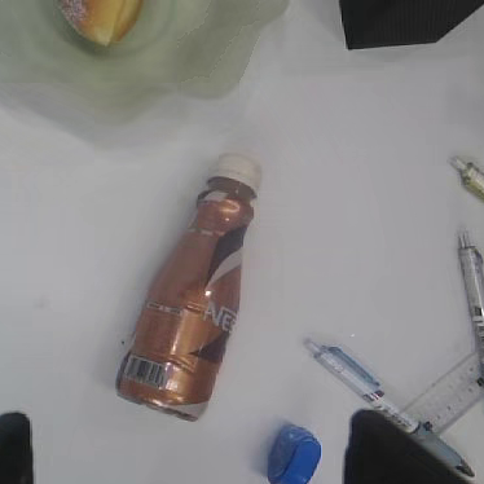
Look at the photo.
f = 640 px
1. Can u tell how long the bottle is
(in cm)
Around 16.1 cm, longest side.
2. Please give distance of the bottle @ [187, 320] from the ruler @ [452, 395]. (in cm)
Just about 20.7 cm.
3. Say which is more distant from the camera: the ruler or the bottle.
Farther: the ruler
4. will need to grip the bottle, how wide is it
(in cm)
Around 5.0 cm across.
